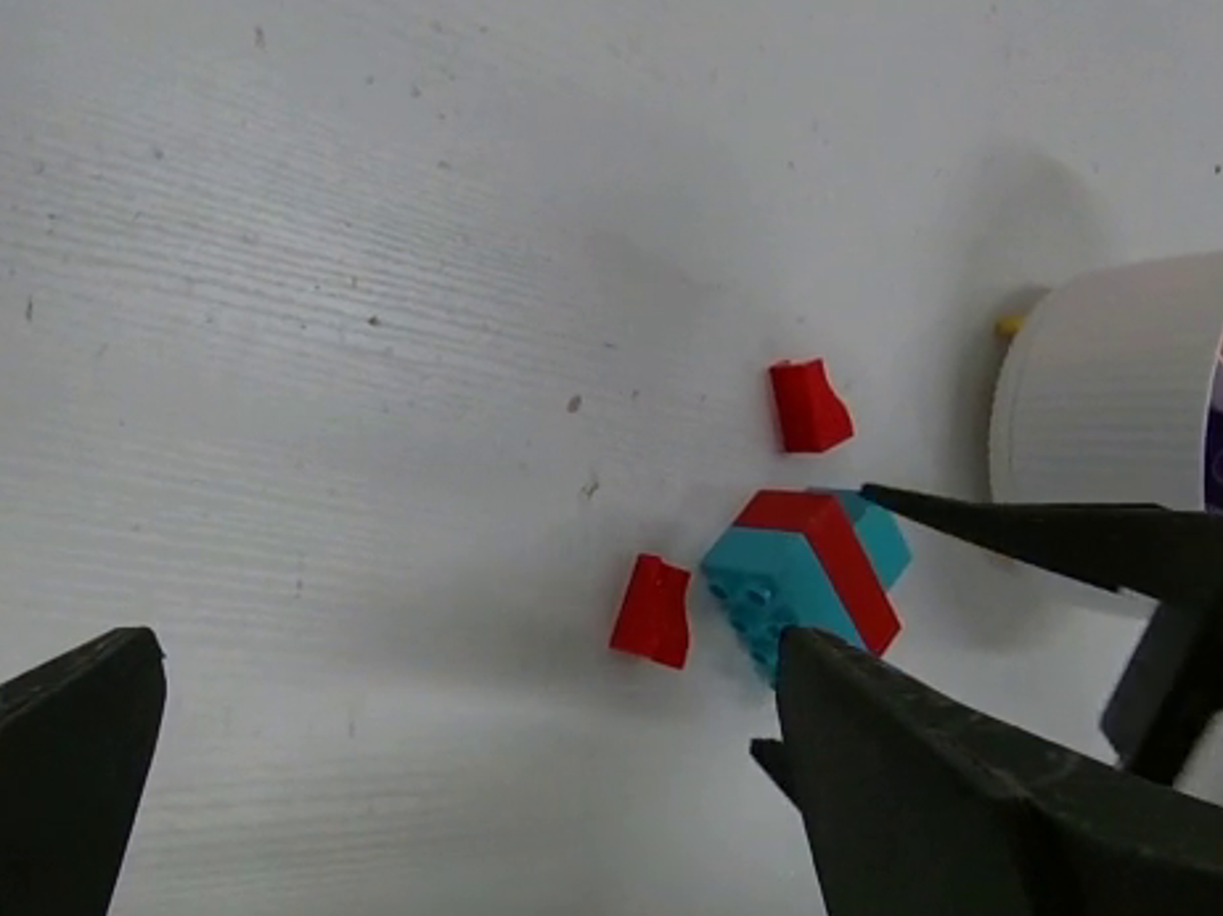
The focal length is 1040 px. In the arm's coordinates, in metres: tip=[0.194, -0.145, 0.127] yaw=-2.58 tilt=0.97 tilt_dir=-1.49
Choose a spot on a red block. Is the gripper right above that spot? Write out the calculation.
Red block: at (649, 628)
Going straight down, the gripper lands at: (194, 578)
Gap right in the image ≈ 0.138 m
Gap up in the image ≈ -0.024 m
Image right, in the arm's axes = (cos(yaw), sin(yaw)) = (cos(-2.58), sin(-2.58)) = (-0.846, -0.533)
Image up, in the arm's axes = (-sin(yaw), cos(yaw)) = (0.533, -0.846)
Move = gap right × image right + gap up × image up = 0.138 × (-0.846, -0.533) + (-0.024) × (0.533, -0.846) = (-0.130, -0.053) m
Goal = tip + move = (0.194, -0.145) + (-0.130, -0.053) = (0.064, -0.198) m
Length of the move = √((-0.130)² + (-0.053)²) = 0.140 m
Lined up (within 0.02 m)? 0.140 ≥ 0.02, so no
